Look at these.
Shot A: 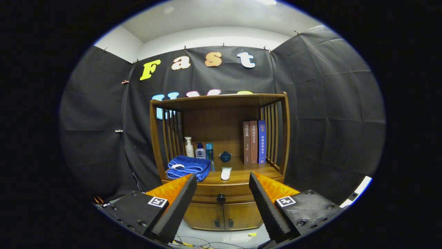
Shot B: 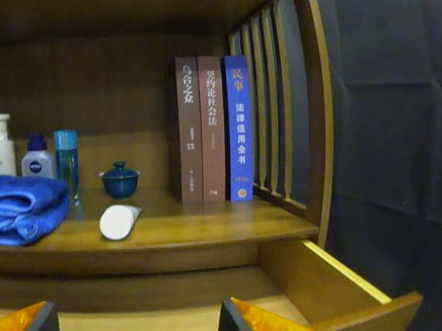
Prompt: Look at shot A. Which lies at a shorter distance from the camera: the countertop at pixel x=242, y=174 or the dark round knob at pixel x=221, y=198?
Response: dark round knob

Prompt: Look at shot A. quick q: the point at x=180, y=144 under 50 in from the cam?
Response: yes

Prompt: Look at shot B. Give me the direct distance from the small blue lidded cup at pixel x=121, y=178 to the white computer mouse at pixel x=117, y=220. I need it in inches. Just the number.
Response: 8.2

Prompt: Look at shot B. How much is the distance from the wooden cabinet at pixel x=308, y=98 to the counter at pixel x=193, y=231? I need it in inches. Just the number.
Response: 9.5

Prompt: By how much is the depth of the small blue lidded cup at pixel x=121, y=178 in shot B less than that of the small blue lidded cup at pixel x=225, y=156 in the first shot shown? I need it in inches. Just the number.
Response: 3.6

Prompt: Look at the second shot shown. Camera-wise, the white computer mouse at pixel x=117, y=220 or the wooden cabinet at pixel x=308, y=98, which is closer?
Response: white computer mouse

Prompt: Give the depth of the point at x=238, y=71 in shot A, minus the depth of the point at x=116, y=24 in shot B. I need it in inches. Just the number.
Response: 21.7

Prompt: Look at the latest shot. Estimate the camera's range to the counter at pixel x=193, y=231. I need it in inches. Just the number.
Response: 15.8

